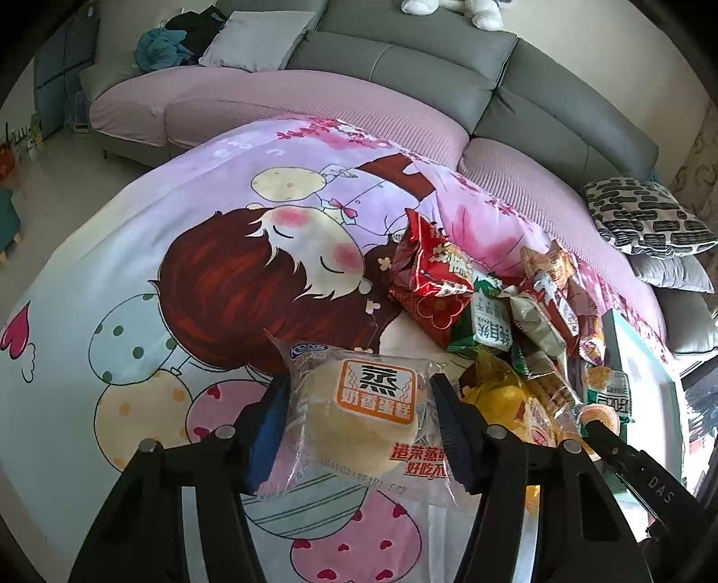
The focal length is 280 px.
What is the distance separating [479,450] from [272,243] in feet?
0.566

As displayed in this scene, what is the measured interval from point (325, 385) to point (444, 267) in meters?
0.099

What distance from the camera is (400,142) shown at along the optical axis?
418 millimetres

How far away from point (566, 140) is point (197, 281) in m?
1.119

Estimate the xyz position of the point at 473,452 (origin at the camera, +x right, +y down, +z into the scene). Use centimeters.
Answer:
(3.3, 4.1, 6.6)

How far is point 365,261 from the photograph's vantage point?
0.201 m

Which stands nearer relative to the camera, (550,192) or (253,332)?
(253,332)

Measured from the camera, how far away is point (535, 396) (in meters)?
0.133

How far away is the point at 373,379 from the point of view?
10.1 cm

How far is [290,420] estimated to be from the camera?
0.099 m

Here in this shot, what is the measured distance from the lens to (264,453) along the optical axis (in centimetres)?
7.3

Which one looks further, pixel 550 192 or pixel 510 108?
pixel 510 108

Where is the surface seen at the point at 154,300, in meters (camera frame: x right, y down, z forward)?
(-0.121, -0.005, 0.131)

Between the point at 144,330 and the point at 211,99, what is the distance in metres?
0.650

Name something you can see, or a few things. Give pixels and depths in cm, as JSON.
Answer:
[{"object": "cartoon cloth", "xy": [134, 268], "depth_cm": 13.8}, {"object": "steamed cake packet", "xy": [363, 412], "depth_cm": 9.3}]

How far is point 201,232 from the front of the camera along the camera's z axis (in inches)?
6.64

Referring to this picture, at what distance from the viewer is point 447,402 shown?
90 mm

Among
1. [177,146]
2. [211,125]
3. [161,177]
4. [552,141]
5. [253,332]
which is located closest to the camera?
[253,332]
